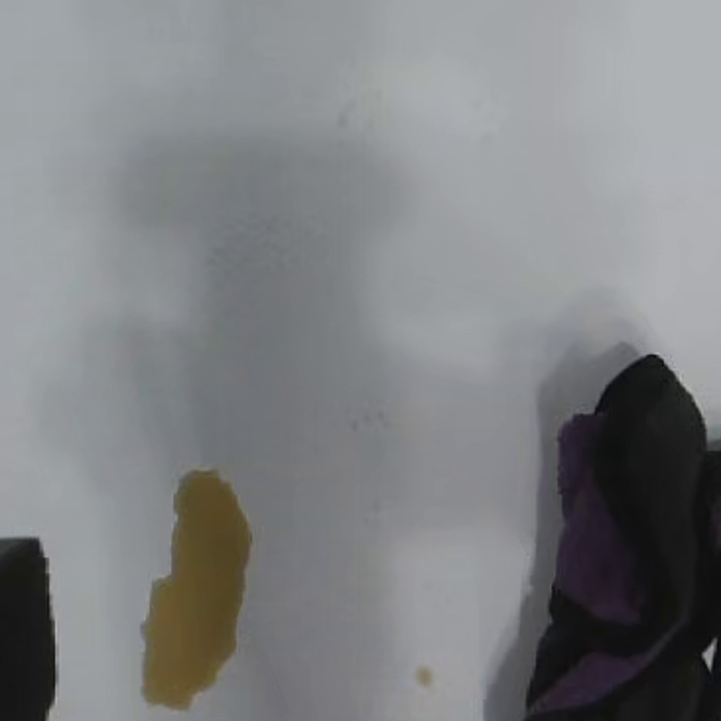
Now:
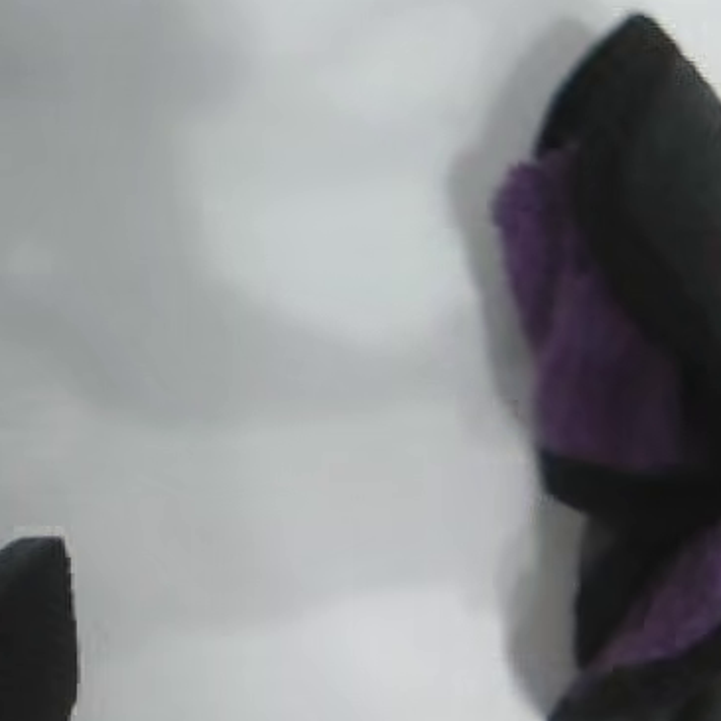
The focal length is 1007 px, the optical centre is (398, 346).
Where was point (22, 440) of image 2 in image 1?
[444, 682]
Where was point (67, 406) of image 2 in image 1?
[476, 662]
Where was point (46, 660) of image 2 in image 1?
on the gripper
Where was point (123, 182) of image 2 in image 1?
[524, 516]
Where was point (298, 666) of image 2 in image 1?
out of view
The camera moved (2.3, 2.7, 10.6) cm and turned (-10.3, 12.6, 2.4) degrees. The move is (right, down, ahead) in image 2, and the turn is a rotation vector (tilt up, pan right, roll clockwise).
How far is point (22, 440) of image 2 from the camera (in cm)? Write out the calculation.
In image 1: (444, 682)
Lens distortion: small
Without the rotation = (444, 682) rotated by (10.3, -12.6, -2.4) degrees = (233, 495)
Parallax in x = 233 - 22 = 211 px
Pixels from centre = 233 - 398 = -165 px
Depth = (focal length × move right - pixels from centre × move ahead) / parallax = (1007 × 2.3 - (-165) × 10.6) / 211 = (2316.1 - (-1749)) / 211 = 4065.1 / 211 = 19.3 cm
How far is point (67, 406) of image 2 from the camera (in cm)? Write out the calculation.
In image 1: (476, 662)
Lens distortion: small
Without the rotation = (476, 662) rotated by (10.3, -12.6, -2.4) degrees = (263, 474)
Parallax in x = 263 - 67 = 196 px
Pixels from centre = 263 - 398 = -135 px
Depth = (focal length × move right - pixels from centre × move ahead) / parallax = (1007 × 2.3 - (-135) × 10.6) / 196 = (2316.1 - (-1431)) / 196 = 3747.1 / 196 = 19.1 cm
